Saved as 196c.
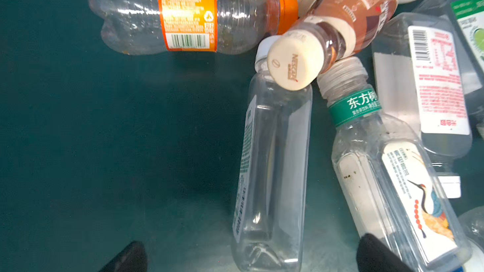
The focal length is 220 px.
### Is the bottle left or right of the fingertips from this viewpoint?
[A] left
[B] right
[A]

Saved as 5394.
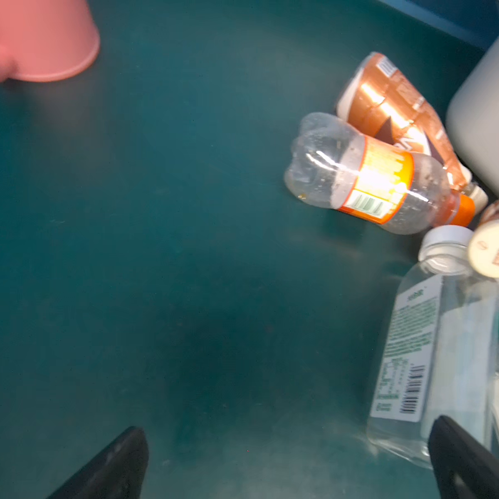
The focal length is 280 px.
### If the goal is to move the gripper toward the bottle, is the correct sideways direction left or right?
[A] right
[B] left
[A]

